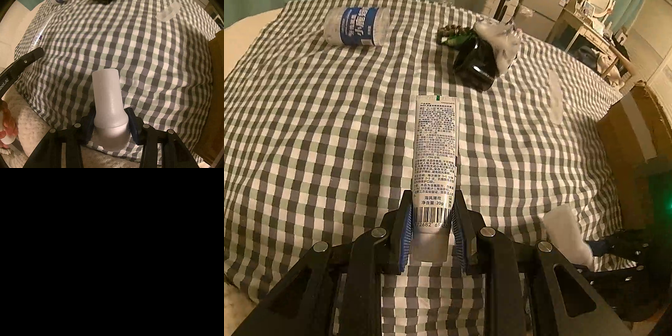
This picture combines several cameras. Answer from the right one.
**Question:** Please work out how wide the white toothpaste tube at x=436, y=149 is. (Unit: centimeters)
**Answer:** 2.6

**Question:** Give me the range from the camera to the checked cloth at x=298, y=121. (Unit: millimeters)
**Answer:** 170

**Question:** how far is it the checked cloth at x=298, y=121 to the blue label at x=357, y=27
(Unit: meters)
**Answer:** 0.142

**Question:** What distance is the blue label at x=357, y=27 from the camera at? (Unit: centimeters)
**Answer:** 20.1

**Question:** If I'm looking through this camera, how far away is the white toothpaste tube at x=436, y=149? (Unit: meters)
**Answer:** 0.114

